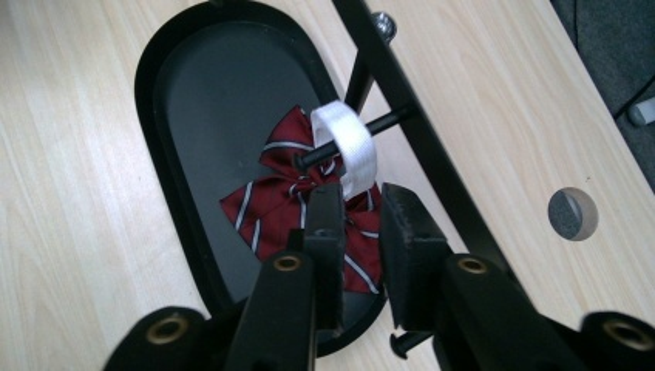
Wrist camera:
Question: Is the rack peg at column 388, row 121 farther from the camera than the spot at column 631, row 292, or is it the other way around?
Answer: The spot at column 631, row 292.

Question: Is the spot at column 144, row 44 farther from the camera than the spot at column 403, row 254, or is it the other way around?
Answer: The spot at column 144, row 44.

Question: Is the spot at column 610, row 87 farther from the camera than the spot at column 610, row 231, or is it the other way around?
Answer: The spot at column 610, row 87.

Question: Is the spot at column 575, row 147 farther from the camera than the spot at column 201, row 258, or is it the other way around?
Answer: The spot at column 575, row 147.

